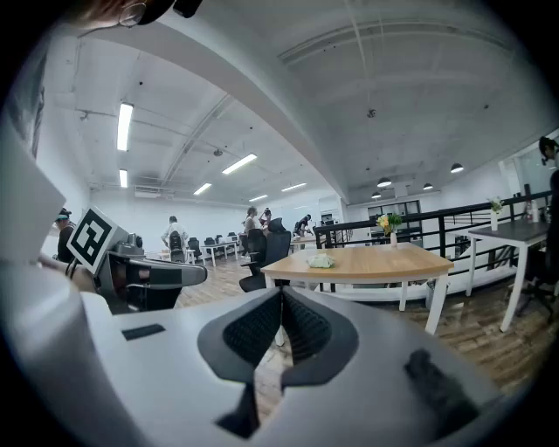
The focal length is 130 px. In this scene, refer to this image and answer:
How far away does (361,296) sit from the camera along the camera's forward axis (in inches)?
55.21

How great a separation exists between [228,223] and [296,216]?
3.456 meters

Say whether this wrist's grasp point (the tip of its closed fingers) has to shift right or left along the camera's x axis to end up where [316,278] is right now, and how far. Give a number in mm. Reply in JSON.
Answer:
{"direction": "right", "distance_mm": 213}

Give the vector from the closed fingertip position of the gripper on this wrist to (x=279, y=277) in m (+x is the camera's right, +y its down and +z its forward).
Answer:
(-0.008, 0.325, 0.786)

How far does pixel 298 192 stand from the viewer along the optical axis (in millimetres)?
6376

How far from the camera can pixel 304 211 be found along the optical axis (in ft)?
20.462

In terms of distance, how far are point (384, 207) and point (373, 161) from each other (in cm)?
253.8

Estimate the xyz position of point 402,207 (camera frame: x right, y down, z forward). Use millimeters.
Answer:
(5792, -786, 5054)

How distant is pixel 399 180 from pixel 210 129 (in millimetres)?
7698

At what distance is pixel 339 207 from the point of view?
18.456 feet

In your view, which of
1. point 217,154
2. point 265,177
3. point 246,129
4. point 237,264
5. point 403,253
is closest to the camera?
point 403,253

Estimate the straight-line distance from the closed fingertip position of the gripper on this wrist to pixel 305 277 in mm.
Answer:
747

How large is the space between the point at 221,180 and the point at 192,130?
3299mm

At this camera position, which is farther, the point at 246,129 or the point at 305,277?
the point at 246,129

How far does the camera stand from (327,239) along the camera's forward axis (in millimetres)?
1654

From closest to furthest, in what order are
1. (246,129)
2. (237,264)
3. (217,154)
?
(217,154), (246,129), (237,264)

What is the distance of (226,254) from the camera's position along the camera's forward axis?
565.0 cm

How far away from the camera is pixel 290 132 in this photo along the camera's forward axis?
1.398m

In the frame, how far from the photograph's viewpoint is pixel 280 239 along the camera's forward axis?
1675mm

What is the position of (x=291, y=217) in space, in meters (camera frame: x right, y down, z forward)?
(0.451, -0.282, 6.426)

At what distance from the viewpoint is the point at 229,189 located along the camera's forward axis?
6.586 m

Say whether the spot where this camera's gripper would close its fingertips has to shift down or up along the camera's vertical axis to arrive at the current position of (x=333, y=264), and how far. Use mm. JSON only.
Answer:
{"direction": "down", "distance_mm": 229}

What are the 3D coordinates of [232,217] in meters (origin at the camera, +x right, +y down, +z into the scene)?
(-2.561, -0.300, 6.612)

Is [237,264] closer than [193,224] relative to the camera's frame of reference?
Yes

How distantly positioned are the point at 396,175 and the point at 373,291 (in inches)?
251.47

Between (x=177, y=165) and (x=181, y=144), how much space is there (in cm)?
104.4

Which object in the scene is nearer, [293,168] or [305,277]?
[305,277]
